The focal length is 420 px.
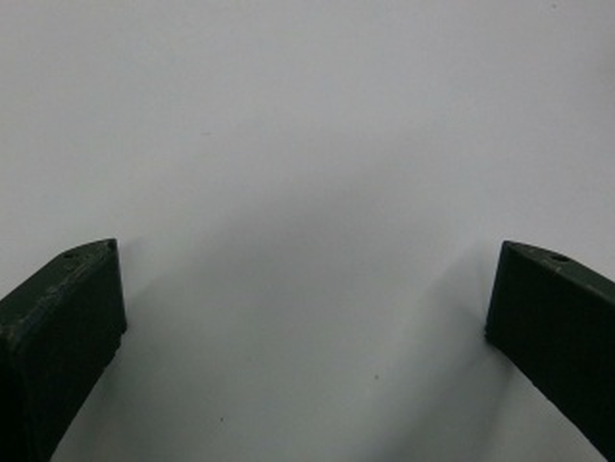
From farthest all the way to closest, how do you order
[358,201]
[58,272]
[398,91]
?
[398,91] > [358,201] > [58,272]

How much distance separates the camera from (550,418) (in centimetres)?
9.8

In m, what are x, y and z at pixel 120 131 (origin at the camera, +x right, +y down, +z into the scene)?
(-0.059, -0.031, 0.126)

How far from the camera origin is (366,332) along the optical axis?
0.339ft

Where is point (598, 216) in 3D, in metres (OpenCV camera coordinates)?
(0.081, -0.004, 0.124)

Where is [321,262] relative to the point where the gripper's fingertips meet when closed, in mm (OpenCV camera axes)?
(5, 1, -3)

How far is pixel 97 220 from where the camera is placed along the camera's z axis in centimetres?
11.1

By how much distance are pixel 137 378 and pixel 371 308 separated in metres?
0.059

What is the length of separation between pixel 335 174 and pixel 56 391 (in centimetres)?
8.9

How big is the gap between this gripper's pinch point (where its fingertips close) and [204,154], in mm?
44

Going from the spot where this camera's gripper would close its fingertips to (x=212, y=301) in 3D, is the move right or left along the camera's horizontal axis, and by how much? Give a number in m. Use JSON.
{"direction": "left", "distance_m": 0.023}

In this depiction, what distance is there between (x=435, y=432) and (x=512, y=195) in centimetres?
7.0

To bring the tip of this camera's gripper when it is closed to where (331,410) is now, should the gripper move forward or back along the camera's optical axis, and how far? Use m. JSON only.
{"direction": "back", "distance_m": 0.020}

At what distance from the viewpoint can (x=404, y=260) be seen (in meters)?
0.113

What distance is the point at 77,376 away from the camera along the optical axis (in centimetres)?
6.6

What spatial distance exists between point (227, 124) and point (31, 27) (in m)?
0.090

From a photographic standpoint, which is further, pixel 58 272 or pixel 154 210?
pixel 154 210

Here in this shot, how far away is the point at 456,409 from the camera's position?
3.81 inches

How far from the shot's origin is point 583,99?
0.145 metres

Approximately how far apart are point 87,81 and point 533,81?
151 mm

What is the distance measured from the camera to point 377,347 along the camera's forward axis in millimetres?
102

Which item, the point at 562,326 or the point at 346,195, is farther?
the point at 346,195

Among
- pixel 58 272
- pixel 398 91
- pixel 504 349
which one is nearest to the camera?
pixel 58 272

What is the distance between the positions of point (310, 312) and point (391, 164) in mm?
52

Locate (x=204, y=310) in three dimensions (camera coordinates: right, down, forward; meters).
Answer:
(-0.026, 0.020, 0.102)

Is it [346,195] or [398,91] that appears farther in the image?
[398,91]

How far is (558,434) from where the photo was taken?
0.097 m
